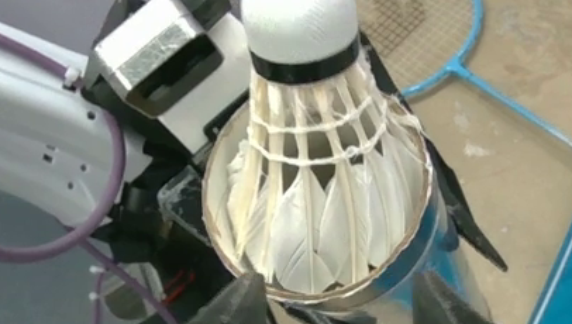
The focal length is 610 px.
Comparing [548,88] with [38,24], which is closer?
[548,88]

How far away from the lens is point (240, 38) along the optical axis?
280 millimetres

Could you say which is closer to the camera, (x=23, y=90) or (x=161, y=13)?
(x=161, y=13)

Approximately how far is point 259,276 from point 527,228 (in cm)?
44.8

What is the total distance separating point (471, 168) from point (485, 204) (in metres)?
0.04

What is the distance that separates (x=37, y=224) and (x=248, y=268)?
2.145ft

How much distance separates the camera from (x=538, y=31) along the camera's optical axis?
611 millimetres

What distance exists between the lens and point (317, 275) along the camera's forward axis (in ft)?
0.52

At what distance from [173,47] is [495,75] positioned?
0.45 meters

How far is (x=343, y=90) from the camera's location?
0.485 ft

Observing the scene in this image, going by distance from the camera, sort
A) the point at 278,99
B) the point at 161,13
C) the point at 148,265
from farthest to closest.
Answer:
the point at 148,265 > the point at 161,13 > the point at 278,99

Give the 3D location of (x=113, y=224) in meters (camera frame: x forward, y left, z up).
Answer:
(0.516, 0.141, -0.053)

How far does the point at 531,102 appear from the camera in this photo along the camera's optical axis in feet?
1.90

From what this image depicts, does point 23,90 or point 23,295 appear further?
point 23,295

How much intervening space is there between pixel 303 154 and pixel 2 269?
69.2cm

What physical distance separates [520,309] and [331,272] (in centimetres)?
39.6

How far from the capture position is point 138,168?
1.338 ft

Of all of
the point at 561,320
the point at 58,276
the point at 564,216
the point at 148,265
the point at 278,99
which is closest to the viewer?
the point at 278,99

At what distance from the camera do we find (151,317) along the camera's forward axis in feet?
2.06

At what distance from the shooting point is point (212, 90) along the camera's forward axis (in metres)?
0.28

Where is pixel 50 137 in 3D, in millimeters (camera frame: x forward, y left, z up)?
(396, 145, 14)

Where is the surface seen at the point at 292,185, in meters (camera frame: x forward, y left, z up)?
(0.158, -0.002, -0.006)

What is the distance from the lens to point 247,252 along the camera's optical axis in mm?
166
